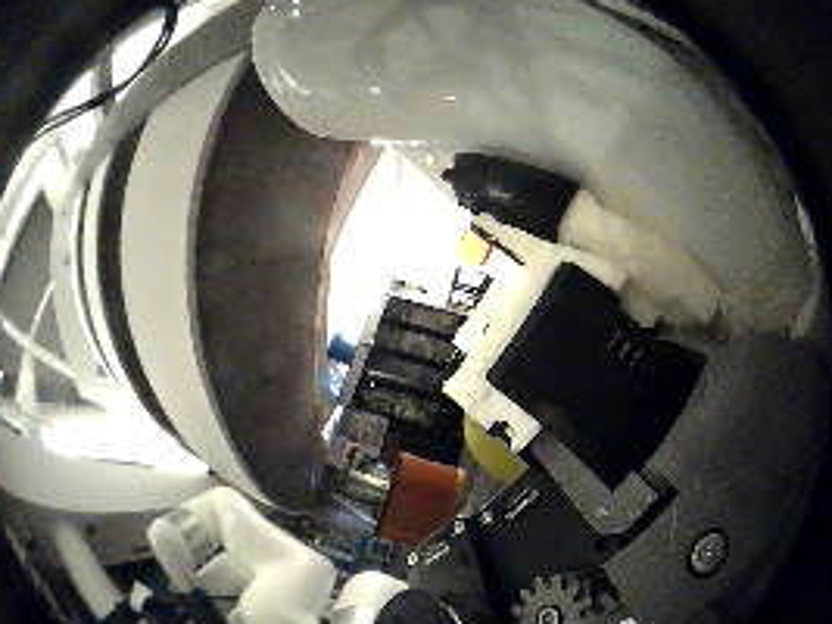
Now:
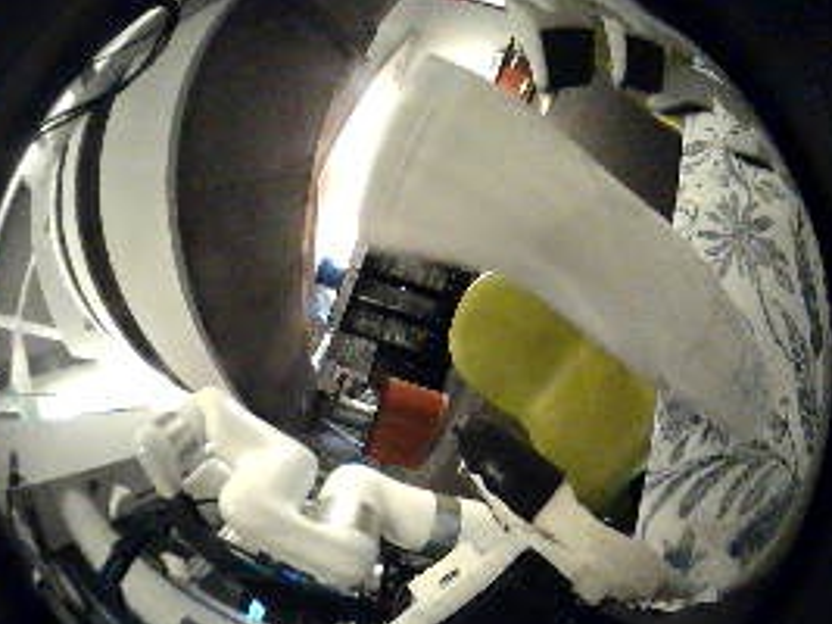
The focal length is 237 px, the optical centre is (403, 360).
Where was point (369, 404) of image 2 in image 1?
[380, 479]
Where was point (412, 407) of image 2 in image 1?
[426, 484]
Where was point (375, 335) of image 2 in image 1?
[387, 410]
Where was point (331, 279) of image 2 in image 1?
[343, 353]
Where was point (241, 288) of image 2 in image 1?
[255, 363]
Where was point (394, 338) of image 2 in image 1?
[405, 412]
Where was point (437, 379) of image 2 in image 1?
[452, 454]
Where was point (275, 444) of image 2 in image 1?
[293, 553]
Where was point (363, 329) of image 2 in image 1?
[374, 403]
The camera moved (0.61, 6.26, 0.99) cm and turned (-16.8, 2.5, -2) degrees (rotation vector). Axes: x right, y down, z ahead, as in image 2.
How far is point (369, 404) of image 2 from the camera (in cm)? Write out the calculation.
Match in image 1: (380, 479)
Lens distortion: small
With the camera's turn undone = (380, 479) rotated by (16.8, -2.5, 2) degrees = (369, 401)
Disparity in y = 401 - 404 = -3 px, too small to triangulate
Estimated depth ≈ 530.7 cm
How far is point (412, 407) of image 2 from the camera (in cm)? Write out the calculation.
Match in image 1: (426, 484)
Lens distortion: too large to triangulate
Estimated depth ≈ 274.8 cm
